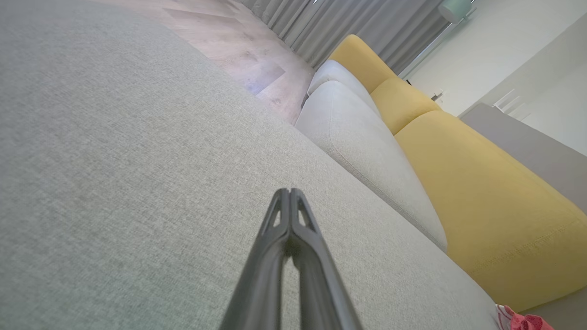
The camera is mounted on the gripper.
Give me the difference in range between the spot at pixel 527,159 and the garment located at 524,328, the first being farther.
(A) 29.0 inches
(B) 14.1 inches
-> A
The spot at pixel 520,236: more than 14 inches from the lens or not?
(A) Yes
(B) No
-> A
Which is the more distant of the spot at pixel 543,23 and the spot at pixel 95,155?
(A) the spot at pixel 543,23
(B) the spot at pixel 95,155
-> A
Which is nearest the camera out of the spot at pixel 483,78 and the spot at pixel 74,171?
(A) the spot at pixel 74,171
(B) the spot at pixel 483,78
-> A
